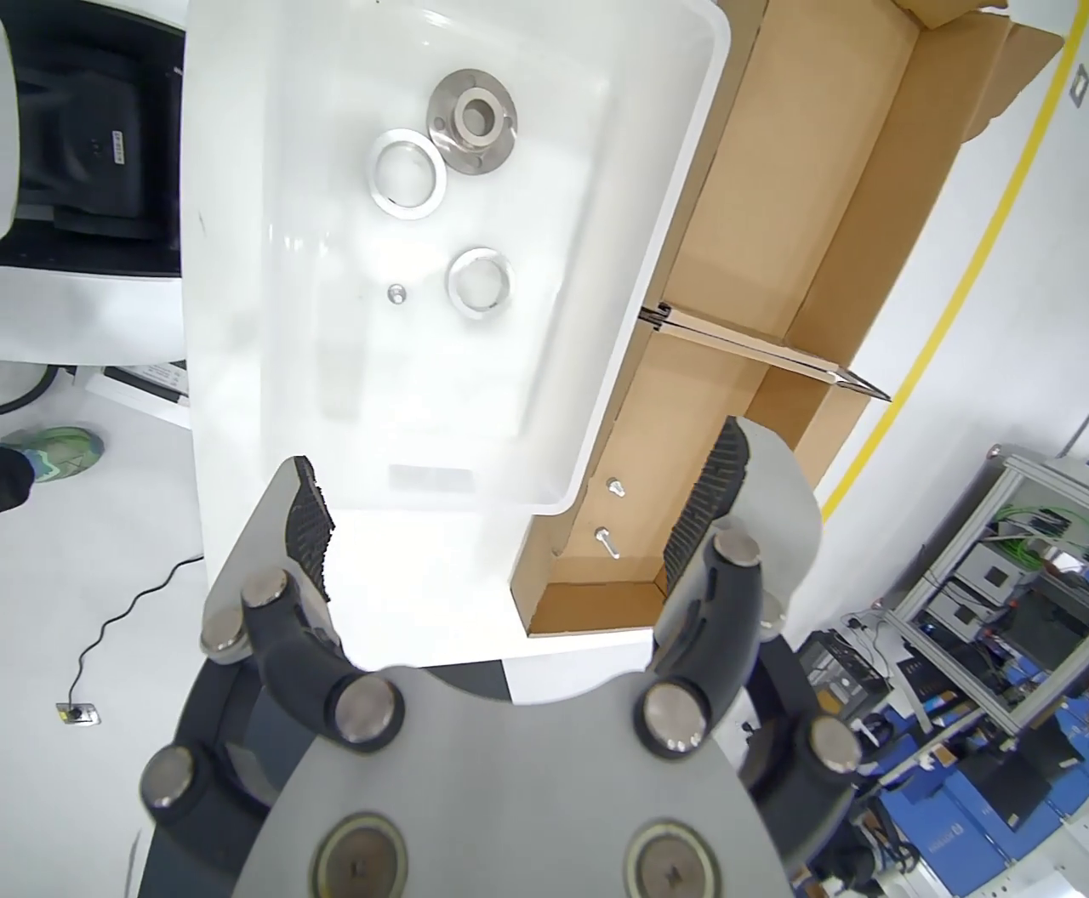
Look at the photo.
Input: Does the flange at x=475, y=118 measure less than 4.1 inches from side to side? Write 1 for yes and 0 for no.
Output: 1
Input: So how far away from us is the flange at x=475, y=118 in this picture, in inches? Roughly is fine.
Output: Approximately 10 inches.
